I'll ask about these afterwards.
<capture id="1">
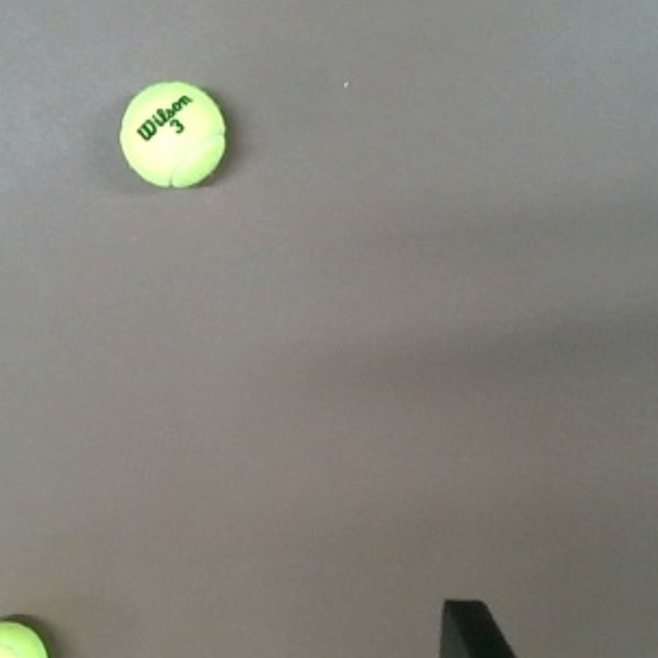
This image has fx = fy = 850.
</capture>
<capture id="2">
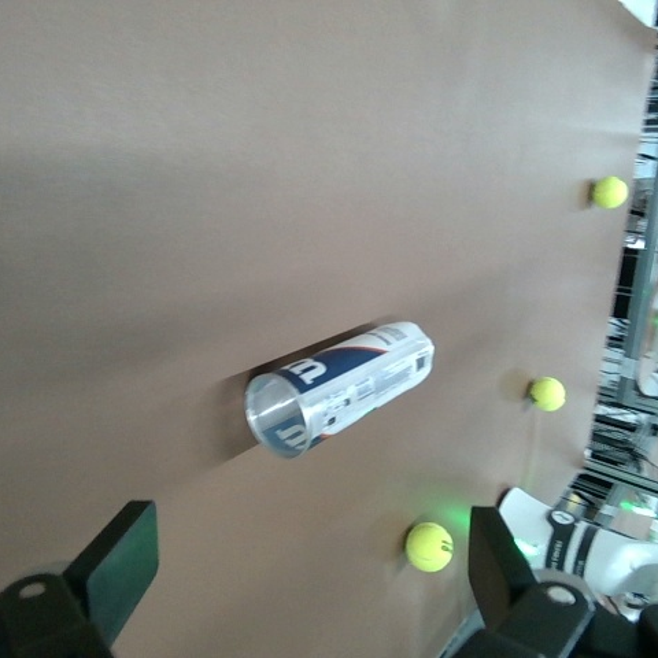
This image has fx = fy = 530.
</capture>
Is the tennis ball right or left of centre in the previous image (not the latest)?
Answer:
left
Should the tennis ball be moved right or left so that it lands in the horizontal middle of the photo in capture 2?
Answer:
left
